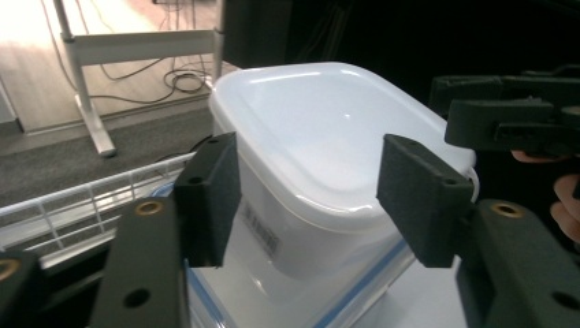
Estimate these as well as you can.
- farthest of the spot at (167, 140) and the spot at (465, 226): The spot at (167, 140).
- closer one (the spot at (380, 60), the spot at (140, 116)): The spot at (380, 60).
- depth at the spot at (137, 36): 1.46 meters.
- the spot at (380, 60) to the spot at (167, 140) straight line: 1.12 meters.
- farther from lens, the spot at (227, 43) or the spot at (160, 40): The spot at (227, 43).
